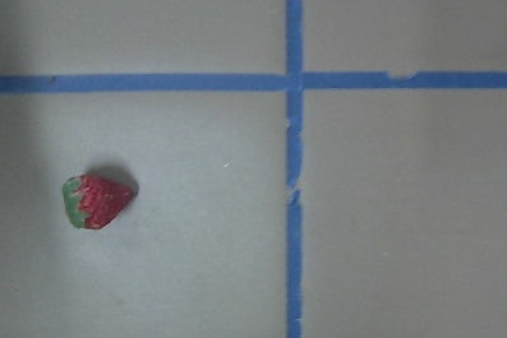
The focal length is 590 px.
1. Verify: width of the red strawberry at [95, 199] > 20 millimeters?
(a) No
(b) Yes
(b) Yes
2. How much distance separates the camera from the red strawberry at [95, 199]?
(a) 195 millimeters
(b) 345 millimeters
(b) 345 millimeters
